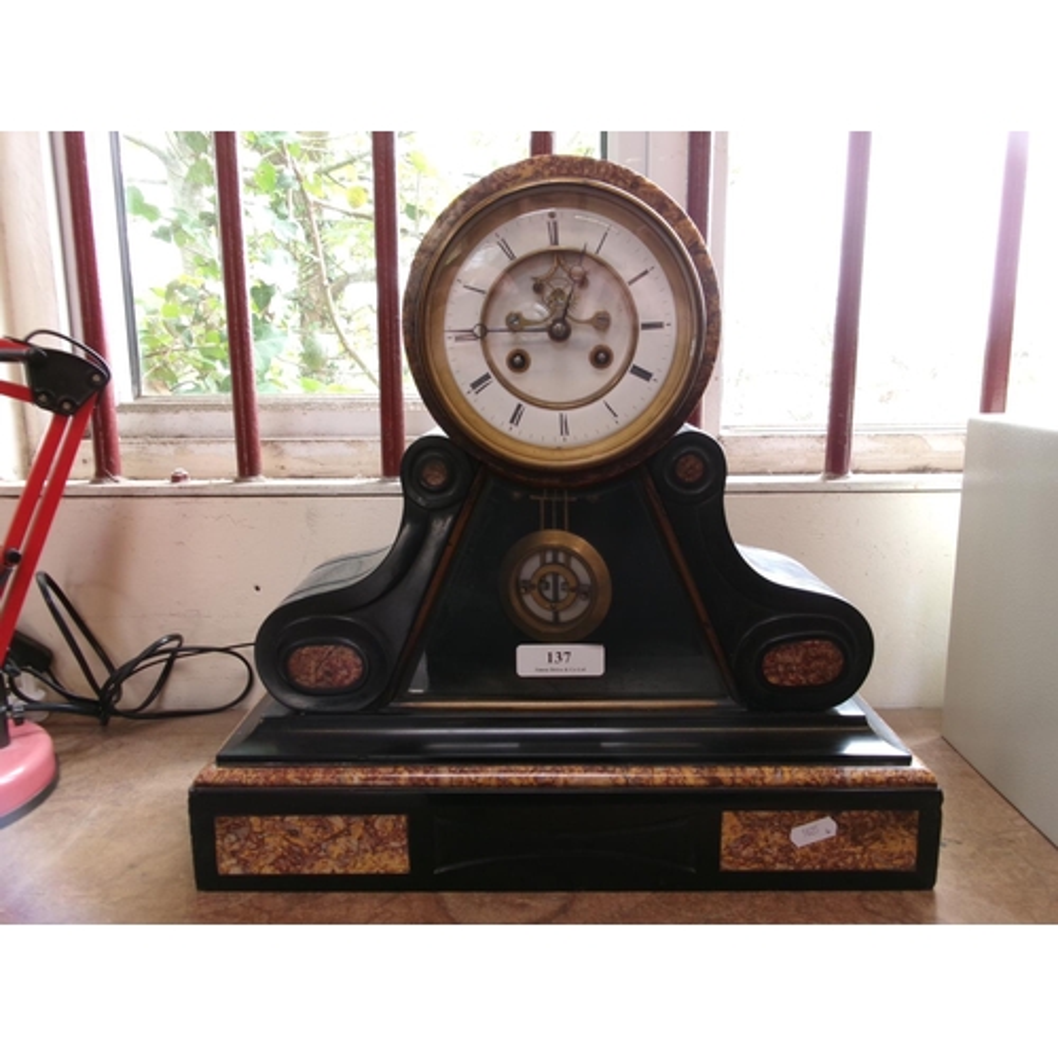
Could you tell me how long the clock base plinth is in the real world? 41.6cm.
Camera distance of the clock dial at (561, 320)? 73.5cm.
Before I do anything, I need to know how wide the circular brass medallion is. 6.3cm.
